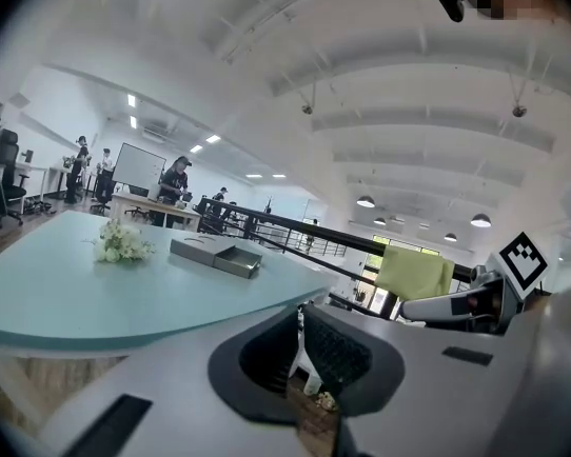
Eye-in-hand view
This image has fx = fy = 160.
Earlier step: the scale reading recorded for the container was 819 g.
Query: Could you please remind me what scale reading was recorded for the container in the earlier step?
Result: The recorded scale reading was 819 g.
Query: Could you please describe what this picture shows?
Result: A wide-angle view of a bright, white-walled workspace shows a pale blue-green table with white flowers and a grey open container, a yellow-green cloth over a dark rail, a black-and-white square marker on the right, and several people in the background.
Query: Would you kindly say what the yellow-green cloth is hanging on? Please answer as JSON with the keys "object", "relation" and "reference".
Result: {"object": "yellow-green cloth", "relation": "on", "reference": "black railing"}
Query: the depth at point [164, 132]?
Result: Approximately 16.4 ft
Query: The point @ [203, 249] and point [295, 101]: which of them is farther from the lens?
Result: Point [295, 101]
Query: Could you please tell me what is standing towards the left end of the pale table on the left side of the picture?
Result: A bunch of white flowers
